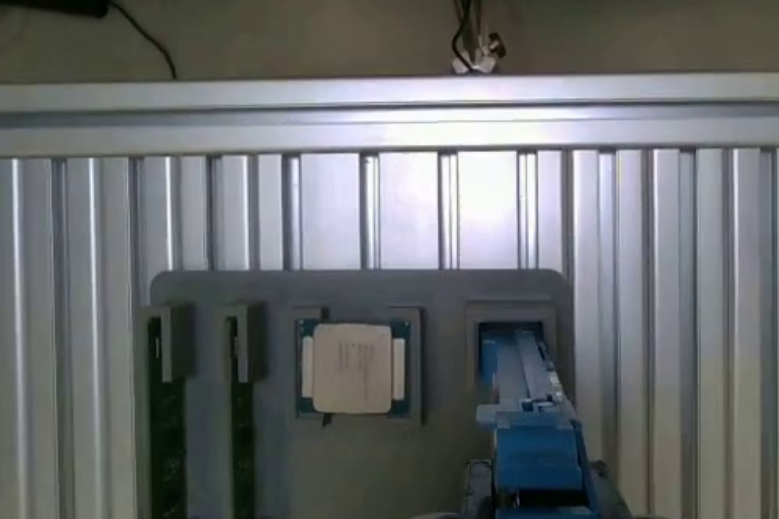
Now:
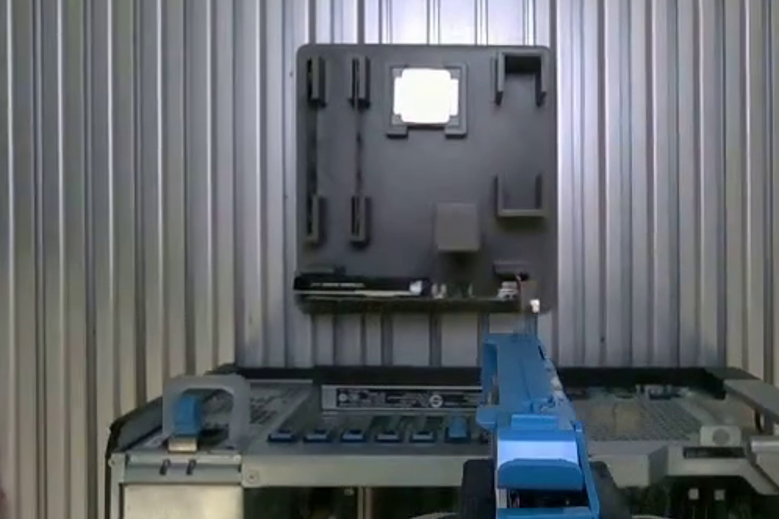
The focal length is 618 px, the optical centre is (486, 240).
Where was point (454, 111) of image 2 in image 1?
[401, 389]
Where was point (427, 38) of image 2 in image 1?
[362, 257]
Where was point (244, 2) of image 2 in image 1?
[71, 198]
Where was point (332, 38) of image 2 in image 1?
[208, 258]
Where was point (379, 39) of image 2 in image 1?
[283, 261]
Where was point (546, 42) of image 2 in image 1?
[557, 261]
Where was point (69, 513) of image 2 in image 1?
out of view
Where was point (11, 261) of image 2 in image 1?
out of view
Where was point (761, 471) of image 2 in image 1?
out of view
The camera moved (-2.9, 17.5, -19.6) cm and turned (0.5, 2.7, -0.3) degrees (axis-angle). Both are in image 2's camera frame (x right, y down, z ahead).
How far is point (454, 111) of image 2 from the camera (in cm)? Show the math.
Same point in image 1: (401, 389)
Lens distortion: small
Without the rotation = (401, 389) rotated by (-0.5, -2.7, 0.3) degrees = (370, 395)
Disparity in y = 395 - 111 = 284 px
Pixels from centre = 395 - 240 = 155 px
Depth = (focal length * move down - pixels from centre * move ahead) / disparity = (618 * 17.5 - 155 * (-19.6)) / 284 = (10815 - (-3038)) / 284 = 13853 / 284 = 48.8 cm
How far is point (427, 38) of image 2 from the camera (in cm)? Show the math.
Same point in image 1: (362, 257)
Lens distortion: small
Without the rotation = (362, 257) rotated by (-0.5, -2.7, 0.3) degrees = (331, 262)
Disparity in y = 262 - 38 = 224 px
Pixels from centre = 262 - 240 = 22 px
Depth = (focal length * move down - pixels from centre * move ahead) / disparity = (618 * 17.5 - 22 * (-19.6)) / 224 = (10815 - (-431.2)) / 224 = 11246.2 / 224 = 50.2 cm
